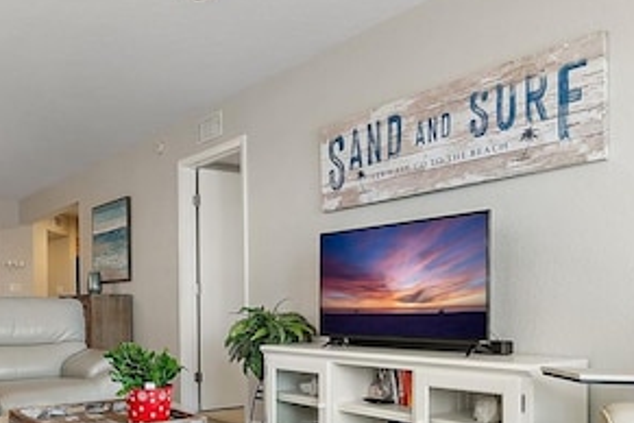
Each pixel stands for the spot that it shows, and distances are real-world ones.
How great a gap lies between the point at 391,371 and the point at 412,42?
1.71 m

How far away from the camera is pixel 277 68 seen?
13.6ft

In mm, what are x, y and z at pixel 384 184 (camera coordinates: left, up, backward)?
(-322, 123, -3450)

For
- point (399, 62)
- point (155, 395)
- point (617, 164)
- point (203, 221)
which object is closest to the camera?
point (155, 395)

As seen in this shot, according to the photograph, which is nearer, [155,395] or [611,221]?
[155,395]

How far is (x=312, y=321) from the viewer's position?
3803mm

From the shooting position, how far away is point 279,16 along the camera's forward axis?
11.3 ft

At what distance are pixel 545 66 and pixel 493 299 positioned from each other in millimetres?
1021

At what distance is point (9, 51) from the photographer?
3.45 m

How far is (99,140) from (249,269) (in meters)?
2.22

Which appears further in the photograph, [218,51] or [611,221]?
[218,51]

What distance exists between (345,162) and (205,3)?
1.17m

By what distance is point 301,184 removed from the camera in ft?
13.0

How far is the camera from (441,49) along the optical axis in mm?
3373

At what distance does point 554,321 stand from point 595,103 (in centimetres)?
89

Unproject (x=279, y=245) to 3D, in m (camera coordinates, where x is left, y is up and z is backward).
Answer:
(0.27, -0.23, -4.03)

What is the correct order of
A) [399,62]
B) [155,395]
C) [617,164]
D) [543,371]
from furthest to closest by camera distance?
1. [399,62]
2. [617,164]
3. [543,371]
4. [155,395]

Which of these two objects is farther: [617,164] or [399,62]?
[399,62]

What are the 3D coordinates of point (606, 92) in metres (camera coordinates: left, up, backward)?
(-1.08, 0.43, -2.81)

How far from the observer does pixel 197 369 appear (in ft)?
15.9

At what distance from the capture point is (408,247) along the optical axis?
10.2 ft

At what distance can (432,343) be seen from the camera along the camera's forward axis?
2964mm

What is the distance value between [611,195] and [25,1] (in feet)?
9.13
